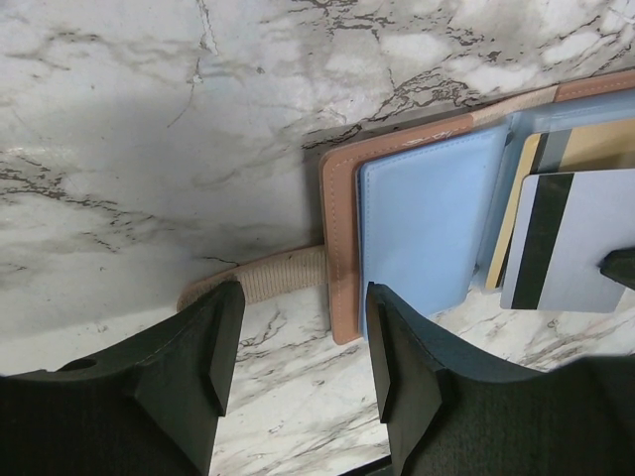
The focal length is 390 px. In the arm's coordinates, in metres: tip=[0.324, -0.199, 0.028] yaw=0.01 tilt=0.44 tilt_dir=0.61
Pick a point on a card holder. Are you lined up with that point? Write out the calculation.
Card holder: at (427, 195)
Spot straight below the gripper: (294, 274)
Offset right in the picture ≈ 0.048 m
Offset up in the picture ≈ 0.033 m
Picture right, in the arm's axes = (cos(yaw), sin(yaw)) = (cos(0.01), sin(0.01)) = (1.000, 0.010)
Picture up, in the arm's axes = (-sin(yaw), cos(yaw)) = (-0.010, 1.000)
Move = offset right * picture right + offset up * picture up = 0.048 * (1.000, 0.010) + 0.033 * (-0.010, 1.000) = (0.048, 0.033) m
Target = tip + move = (0.324, -0.199) + (0.048, 0.033) = (0.372, -0.166) m
Distance to move = sqrt(0.048^2 + 0.033^2) = 0.058 m
Lined up (within 0.02 m)? 0.058 >= 0.02, so no
